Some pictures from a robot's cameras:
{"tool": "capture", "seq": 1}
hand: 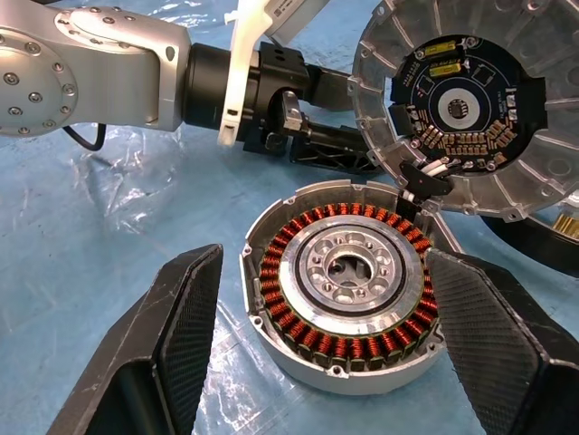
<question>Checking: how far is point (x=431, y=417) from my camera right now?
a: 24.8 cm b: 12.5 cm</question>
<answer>b</answer>
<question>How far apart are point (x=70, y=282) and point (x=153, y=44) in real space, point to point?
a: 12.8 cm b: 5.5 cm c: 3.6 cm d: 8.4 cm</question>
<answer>a</answer>
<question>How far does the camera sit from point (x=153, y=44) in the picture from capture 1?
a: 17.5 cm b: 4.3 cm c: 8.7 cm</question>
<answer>a</answer>
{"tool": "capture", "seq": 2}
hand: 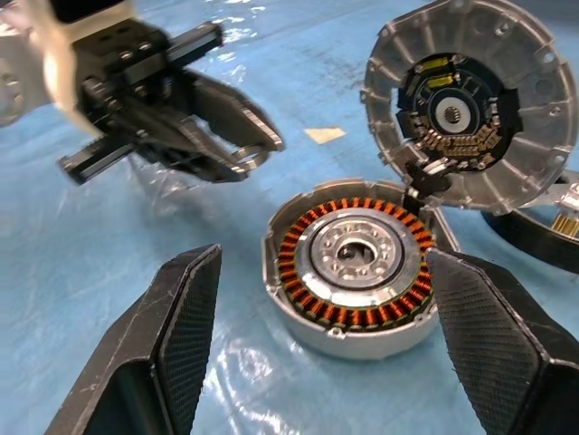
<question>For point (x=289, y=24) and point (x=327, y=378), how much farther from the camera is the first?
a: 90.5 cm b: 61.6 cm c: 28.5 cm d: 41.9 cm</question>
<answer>c</answer>
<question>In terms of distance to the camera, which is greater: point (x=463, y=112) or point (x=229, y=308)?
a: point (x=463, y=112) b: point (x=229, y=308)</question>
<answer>b</answer>
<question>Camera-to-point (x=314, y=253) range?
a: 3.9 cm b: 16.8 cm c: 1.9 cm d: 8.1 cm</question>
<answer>b</answer>
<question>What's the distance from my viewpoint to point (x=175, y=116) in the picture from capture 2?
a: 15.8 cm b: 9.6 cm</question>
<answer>a</answer>
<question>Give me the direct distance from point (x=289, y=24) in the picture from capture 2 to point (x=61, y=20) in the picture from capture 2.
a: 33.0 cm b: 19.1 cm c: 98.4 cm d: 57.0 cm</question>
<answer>a</answer>
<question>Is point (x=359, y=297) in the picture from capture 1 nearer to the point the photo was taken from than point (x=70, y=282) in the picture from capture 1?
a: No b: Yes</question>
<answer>b</answer>
